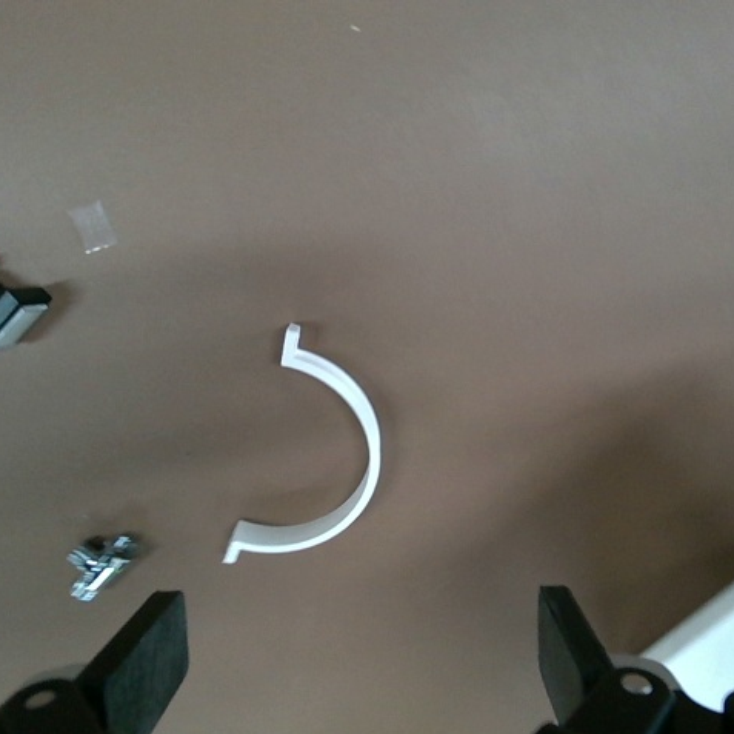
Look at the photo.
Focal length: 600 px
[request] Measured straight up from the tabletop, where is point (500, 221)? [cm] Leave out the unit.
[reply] 0.0
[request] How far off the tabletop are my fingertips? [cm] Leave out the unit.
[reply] 28.2
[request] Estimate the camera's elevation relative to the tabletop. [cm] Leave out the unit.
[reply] 42.0
